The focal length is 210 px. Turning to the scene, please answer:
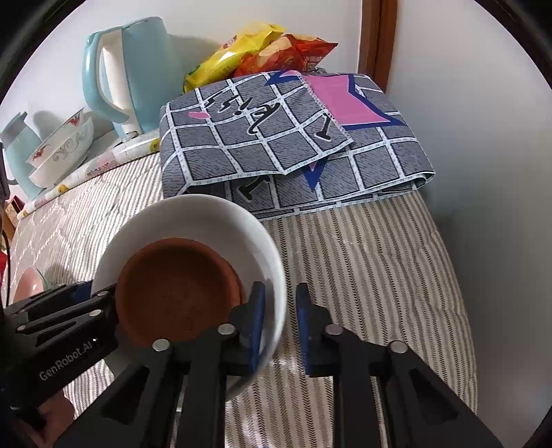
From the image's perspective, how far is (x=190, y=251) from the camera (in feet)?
0.369

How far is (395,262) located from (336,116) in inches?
5.84

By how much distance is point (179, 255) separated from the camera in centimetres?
11.2

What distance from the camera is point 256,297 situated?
96 millimetres

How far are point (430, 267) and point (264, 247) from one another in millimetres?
146

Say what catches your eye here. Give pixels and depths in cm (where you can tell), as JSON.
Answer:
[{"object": "small brown clay bowl", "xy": [179, 293], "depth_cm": 11.0}, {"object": "white bowl", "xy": [193, 220], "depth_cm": 12.8}, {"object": "pink bowl", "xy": [29, 282]}, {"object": "light blue kettle", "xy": [128, 72]}, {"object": "folded grey checked cloth", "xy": [286, 144], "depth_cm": 18.3}]

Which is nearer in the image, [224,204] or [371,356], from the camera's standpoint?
[371,356]

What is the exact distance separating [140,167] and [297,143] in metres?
0.215

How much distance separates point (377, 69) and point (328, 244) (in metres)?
0.412

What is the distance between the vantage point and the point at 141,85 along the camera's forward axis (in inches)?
7.60

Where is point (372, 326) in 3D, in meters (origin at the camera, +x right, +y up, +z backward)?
(0.065, -0.065, -0.132)

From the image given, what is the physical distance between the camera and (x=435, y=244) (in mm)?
162

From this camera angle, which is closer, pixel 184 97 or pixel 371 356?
pixel 371 356

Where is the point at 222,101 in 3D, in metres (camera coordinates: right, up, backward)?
(-0.063, 0.144, -0.191)

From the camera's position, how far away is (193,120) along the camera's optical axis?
17.9 cm

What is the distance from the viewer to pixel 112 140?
0.300 metres

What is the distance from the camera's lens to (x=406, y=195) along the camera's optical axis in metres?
0.190
